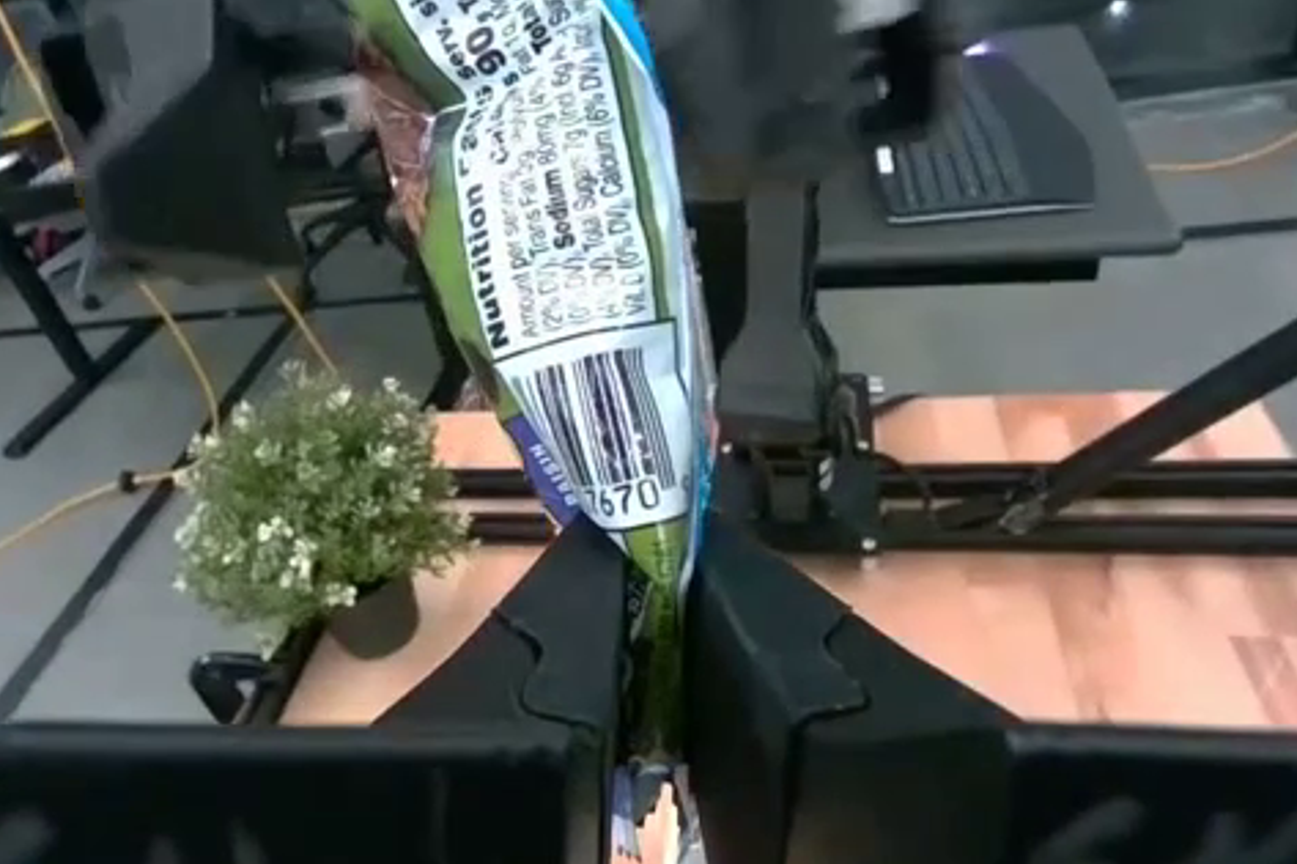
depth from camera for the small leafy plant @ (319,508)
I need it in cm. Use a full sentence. The distance between the lens and the small leafy plant @ (319,508) is 55.2cm.
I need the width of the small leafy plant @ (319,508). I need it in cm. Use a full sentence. The estimated width of the small leafy plant @ (319,508) is 19.4cm.
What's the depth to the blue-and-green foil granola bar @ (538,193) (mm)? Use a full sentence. Along the camera's viewing axis, the blue-and-green foil granola bar @ (538,193) is 100mm out.
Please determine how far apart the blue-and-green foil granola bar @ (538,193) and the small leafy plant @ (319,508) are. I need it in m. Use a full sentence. The small leafy plant @ (319,508) lies at a distance from the blue-and-green foil granola bar @ (538,193) of about 0.481m.
